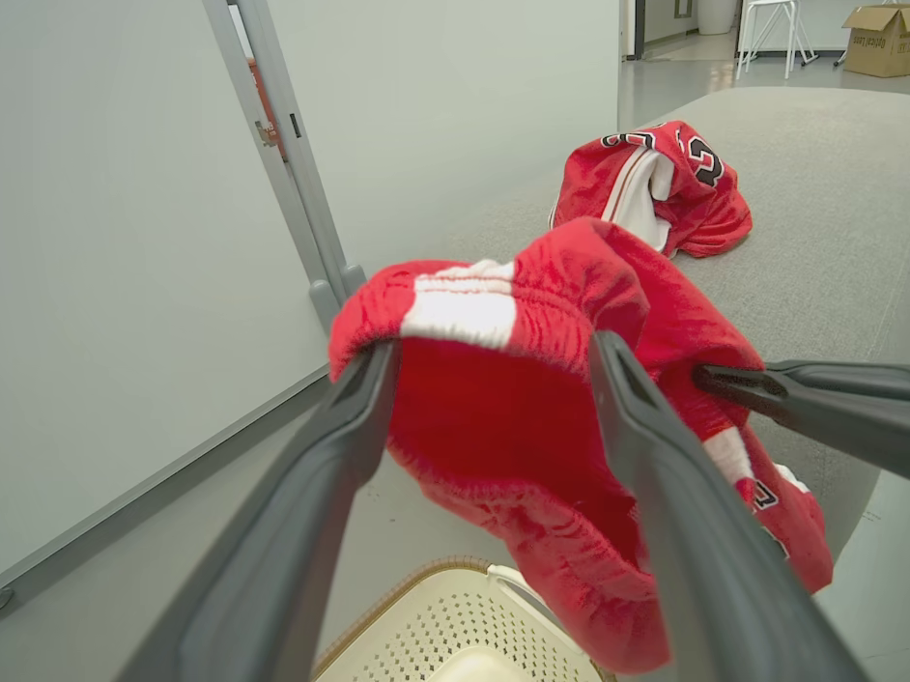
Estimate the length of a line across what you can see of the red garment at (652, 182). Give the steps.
Real span ≈ 18.7 cm
Opposite edges: (567, 161), (748, 207)
Span in pixels = √((748 − 567)² + (207 − 161)²) = 187 px
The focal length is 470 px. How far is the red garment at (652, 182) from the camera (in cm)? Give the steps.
Depth = focal length × real span / span in pixels = 470 × 18.7 / 187 = 47.0 cm
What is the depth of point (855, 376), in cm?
15.0
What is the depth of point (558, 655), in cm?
41.6
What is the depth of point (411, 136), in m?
0.864
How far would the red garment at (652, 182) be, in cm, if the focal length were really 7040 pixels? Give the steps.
Depth = focal length × real span / span in pixels = 7040 × 18.7 / 187 = 704.0 cm
